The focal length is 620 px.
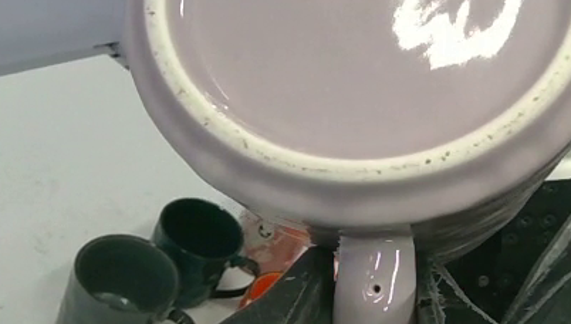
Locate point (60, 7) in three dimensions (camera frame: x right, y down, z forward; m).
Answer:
(-0.296, -0.207, 0.903)

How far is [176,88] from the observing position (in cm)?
11.9

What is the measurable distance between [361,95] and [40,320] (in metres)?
0.566

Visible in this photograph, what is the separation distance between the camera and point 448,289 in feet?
0.354

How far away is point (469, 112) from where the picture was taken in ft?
0.351

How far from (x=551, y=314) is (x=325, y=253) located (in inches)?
4.01

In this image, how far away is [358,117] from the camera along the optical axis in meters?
0.111

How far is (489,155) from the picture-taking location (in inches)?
4.06

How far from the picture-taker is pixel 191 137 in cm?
11.8

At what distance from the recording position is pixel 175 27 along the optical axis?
4.91 inches

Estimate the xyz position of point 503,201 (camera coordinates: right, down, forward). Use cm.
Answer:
(4.1, 0.7, 11.2)

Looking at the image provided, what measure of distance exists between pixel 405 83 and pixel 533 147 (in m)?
0.026

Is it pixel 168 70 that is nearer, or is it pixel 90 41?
pixel 168 70

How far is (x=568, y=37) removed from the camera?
0.348ft

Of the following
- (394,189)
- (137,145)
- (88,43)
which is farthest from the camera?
(88,43)

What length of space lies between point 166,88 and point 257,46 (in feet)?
0.061

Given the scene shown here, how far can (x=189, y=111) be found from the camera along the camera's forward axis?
0.385ft

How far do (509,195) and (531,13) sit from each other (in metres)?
0.034

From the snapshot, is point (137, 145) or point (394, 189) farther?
point (137, 145)

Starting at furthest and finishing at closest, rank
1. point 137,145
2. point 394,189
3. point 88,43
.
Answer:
point 88,43, point 137,145, point 394,189

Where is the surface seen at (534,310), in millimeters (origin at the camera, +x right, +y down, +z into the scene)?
(80, 47, 184)

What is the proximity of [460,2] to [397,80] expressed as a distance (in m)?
0.020

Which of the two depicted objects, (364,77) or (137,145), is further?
(137,145)
